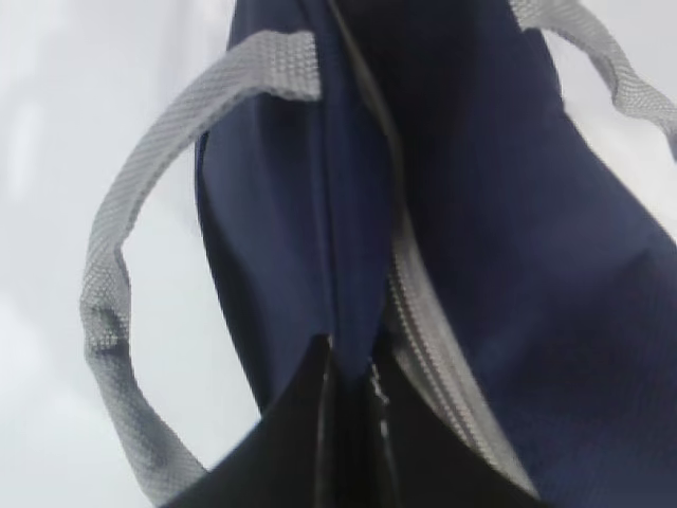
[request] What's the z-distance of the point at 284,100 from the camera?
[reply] It's 14.6 cm away.
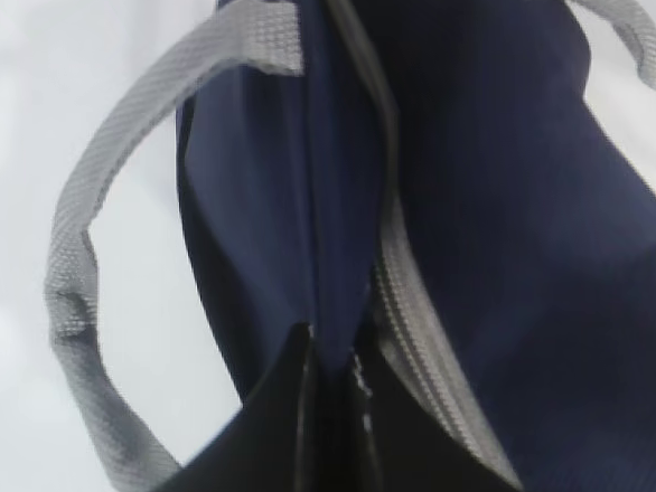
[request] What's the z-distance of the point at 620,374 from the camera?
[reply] It's 20.2 cm away.
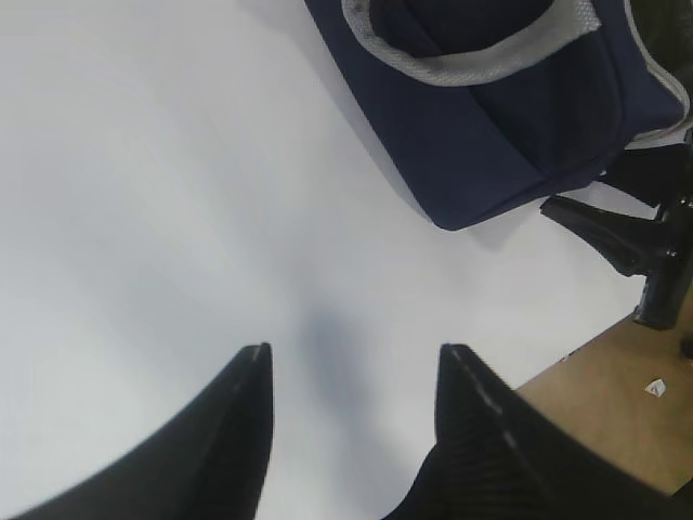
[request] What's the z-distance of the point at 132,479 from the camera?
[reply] It's 6.9 cm away.
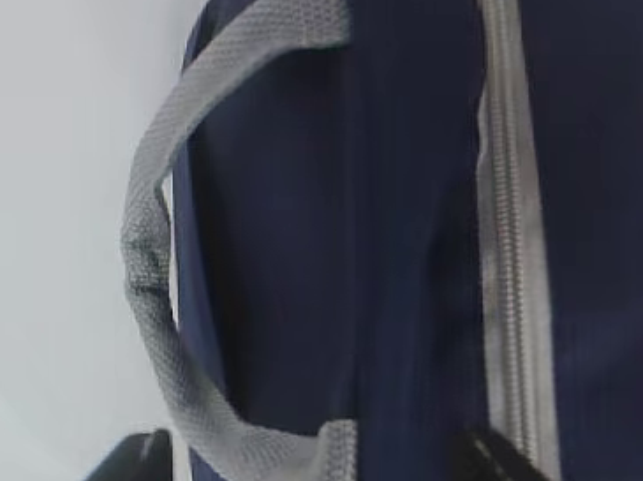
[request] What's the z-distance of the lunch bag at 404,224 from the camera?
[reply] It's 13.2 cm away.
